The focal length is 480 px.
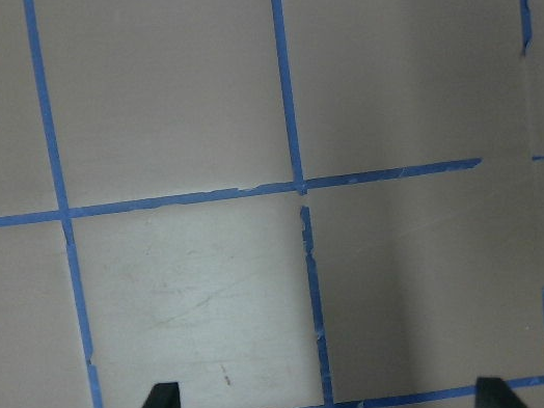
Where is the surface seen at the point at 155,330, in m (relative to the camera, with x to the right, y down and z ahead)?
(-0.121, 0.132, 0.502)

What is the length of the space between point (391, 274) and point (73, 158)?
0.345 meters

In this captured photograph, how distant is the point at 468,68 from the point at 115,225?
0.391 metres

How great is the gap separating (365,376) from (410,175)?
216 mm

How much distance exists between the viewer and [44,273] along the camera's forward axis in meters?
0.500

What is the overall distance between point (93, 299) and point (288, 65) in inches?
12.21

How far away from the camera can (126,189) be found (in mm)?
493

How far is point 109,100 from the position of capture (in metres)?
0.488

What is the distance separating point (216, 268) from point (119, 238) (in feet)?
0.338

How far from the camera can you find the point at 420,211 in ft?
1.609

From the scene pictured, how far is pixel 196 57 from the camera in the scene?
484 mm

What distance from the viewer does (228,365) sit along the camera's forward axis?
0.503 m

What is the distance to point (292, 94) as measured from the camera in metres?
0.485

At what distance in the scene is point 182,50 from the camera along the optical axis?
484 millimetres

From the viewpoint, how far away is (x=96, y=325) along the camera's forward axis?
1.649 feet

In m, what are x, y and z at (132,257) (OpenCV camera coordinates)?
(-0.143, 0.056, 0.498)

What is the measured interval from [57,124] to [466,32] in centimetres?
41.8

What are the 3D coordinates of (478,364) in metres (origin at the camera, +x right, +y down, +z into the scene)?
(0.218, 0.171, 0.499)
